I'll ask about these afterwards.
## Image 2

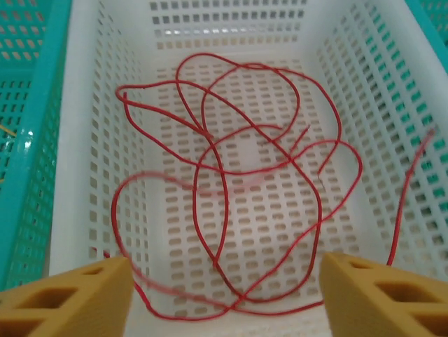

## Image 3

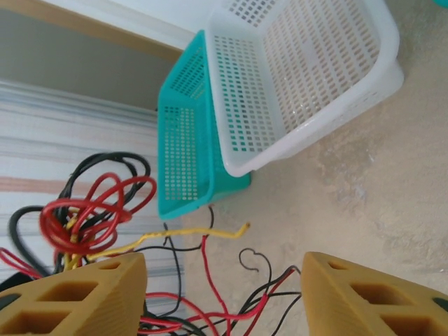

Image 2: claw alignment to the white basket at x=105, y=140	8cm to the left; 0cm up
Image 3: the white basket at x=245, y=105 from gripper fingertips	40cm
